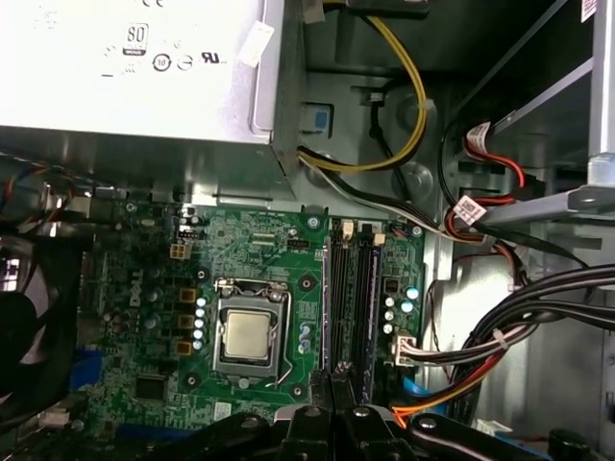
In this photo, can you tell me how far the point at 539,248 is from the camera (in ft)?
0.657

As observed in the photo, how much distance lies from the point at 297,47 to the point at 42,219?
17.5 cm

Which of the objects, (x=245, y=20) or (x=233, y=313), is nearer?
(x=245, y=20)

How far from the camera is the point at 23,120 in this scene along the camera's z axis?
0.134m

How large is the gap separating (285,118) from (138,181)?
0.126m

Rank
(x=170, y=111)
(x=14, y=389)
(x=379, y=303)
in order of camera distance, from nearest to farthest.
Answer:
(x=170, y=111)
(x=14, y=389)
(x=379, y=303)

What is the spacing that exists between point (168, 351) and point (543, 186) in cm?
25.7

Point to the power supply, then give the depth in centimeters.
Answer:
(126, 67), 13.3 centimeters

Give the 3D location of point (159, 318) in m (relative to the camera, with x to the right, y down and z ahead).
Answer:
(-0.105, 0.059, 0.271)

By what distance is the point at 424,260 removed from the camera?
0.276m

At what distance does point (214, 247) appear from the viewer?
27.2 cm

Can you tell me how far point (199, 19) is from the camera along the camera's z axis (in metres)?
0.133

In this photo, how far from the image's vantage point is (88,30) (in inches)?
5.28

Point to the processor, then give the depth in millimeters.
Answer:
[248,336], 263 millimeters

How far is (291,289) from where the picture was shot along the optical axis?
270 millimetres

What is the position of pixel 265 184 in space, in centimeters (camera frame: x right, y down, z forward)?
(-2.3, -2.9, 21.8)

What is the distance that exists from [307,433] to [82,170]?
20.1 cm

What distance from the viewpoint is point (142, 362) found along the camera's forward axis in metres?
0.270

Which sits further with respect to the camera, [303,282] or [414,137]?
[303,282]
